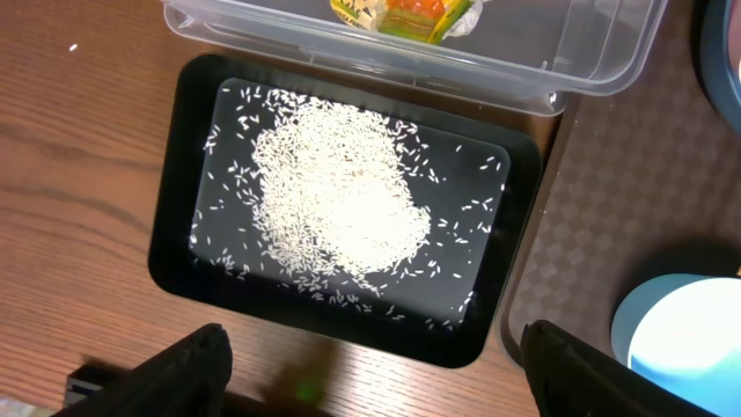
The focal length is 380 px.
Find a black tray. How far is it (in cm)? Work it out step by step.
Position in the image: (256, 293)
Edges: (165, 165), (513, 257)
Span in pixels = √((513 − 165)² + (257 − 165)²) = 360 px
Physical span ≈ 28.5 cm
Depth = focal length × physical span / span in pixels = 380 × 28.5 / 360 = 30.1 cm
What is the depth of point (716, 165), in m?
0.30
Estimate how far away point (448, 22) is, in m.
0.25
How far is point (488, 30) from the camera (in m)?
0.29
